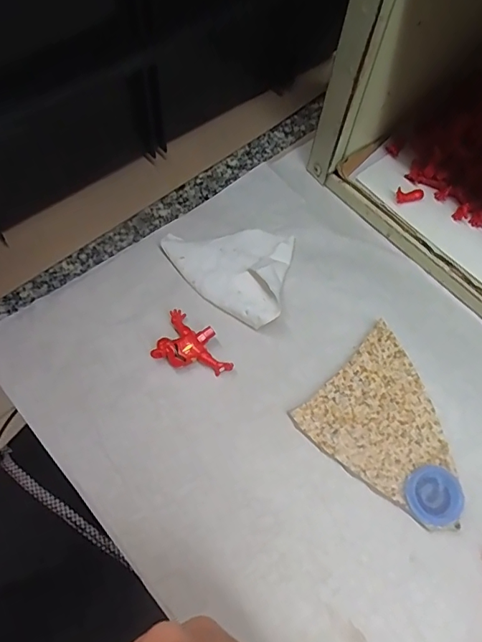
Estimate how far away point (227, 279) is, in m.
0.290
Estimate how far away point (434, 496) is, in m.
0.240
